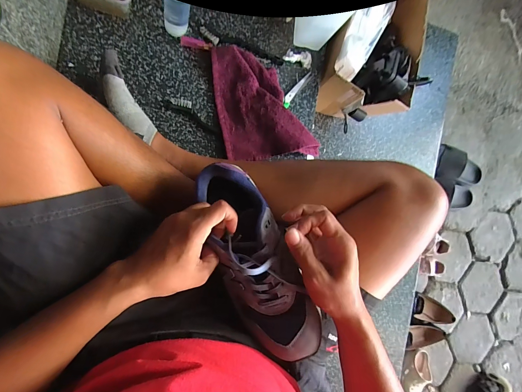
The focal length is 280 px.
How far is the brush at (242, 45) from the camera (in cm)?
56.1
